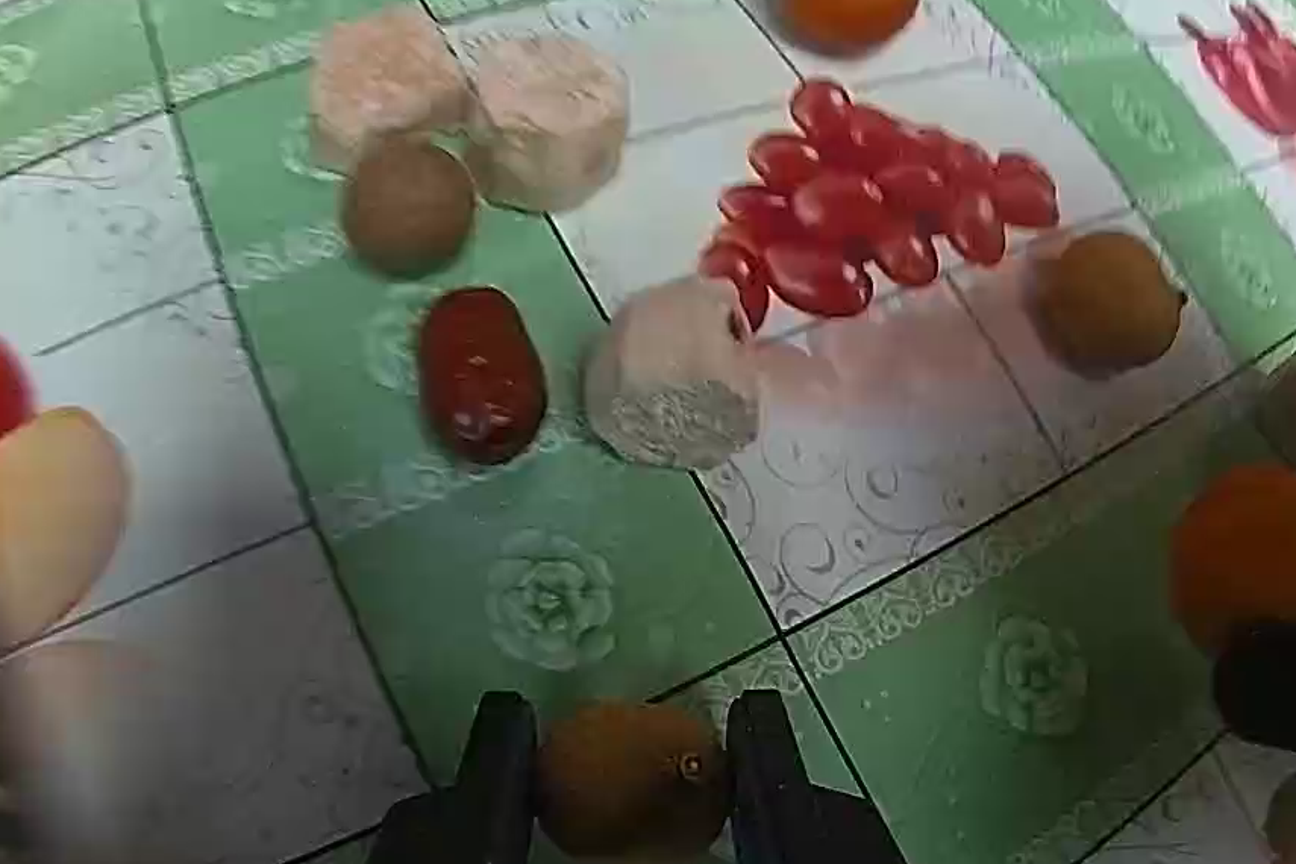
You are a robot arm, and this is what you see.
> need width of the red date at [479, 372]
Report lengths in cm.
1.9cm
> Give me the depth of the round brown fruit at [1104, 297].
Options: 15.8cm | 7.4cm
15.8cm
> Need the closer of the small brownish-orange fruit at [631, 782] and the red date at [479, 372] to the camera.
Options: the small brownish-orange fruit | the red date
the small brownish-orange fruit
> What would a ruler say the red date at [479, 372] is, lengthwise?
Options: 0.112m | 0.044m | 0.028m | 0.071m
0.028m
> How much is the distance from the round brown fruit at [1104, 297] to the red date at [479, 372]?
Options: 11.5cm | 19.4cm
11.5cm
